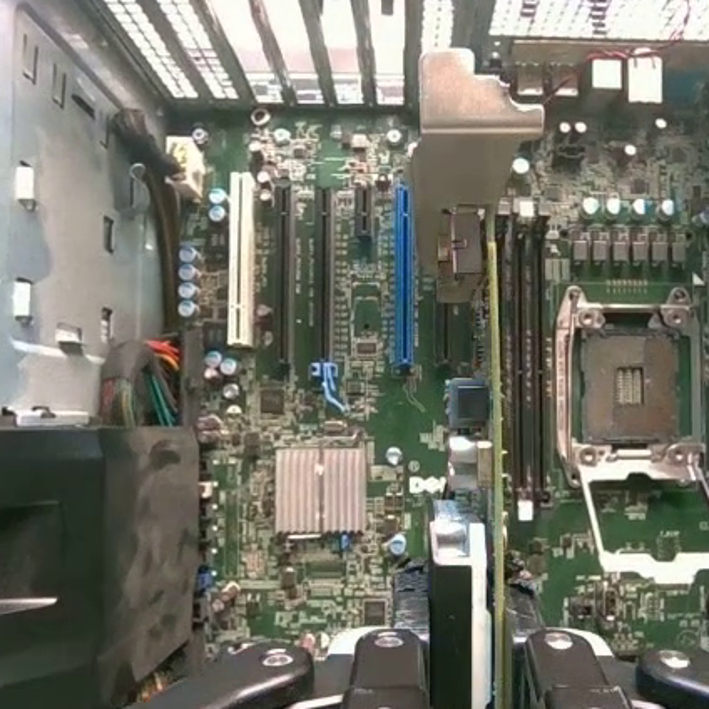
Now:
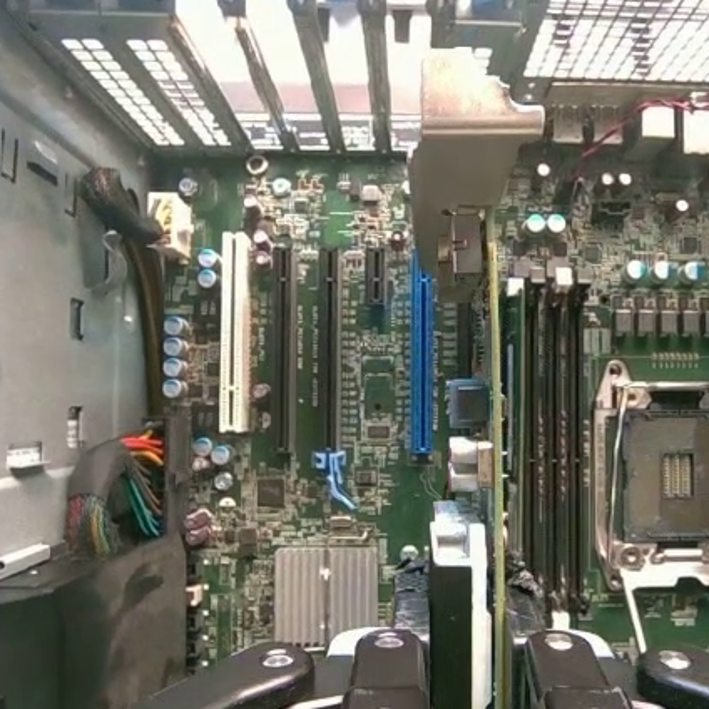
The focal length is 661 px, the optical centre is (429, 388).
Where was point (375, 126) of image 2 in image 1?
[363, 83]
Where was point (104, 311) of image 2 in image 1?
[129, 234]
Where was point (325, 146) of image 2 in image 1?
[320, 100]
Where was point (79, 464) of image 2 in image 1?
[110, 356]
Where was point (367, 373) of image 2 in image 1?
[356, 297]
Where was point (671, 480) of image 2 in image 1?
[624, 390]
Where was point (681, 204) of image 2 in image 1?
[629, 149]
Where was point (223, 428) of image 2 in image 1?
[231, 341]
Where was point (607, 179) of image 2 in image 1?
[565, 127]
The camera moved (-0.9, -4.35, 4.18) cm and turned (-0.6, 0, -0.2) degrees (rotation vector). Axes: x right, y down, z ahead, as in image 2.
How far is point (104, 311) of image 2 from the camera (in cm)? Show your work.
Same point in image 1: (129, 234)
Lens distortion: small
Without the rotation = (129, 234) rotated by (0.6, 0, 0.2) degrees = (129, 226)
Disparity in y = 226 - 311 = -85 px
Pixels from centre = 226 - 388 = -162 px
Depth = (focal length * move down - pixels from centre * move ahead) / disparity = (661 * (-4.35) - (-162) * 4.18) / (-85) = (-2875.35 - (-677.16)) / (-85) = -2198.19 / (-85) = 25.9 cm
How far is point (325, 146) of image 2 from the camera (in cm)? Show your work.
Same point in image 1: (320, 100)
Lens distortion: small
Without the rotation = (320, 100) rotated by (0.6, 0, 0.2) degrees = (321, 91)
Disparity in y = 91 - 146 = -55 px
Pixels from centre = 91 - 388 = -297 px
Depth = (focal length * move down - pixels from centre * move ahead) / disparity = (661 * (-4.35) - (-297) * 4.18) / (-55) = (-2875.35 - (-1241.46)) / (-55) = -1633.89 / (-55) = 29.7 cm
